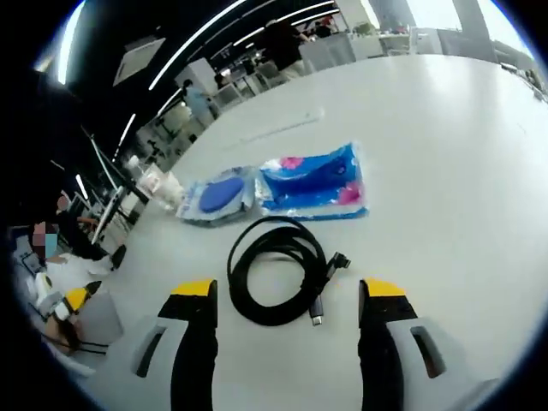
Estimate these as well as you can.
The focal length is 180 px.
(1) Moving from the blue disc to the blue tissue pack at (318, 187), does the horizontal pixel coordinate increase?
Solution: Yes
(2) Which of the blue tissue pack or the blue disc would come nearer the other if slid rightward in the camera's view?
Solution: The blue disc
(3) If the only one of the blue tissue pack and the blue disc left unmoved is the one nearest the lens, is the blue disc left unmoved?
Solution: No
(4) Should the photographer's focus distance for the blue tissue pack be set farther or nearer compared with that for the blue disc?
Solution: Nearer
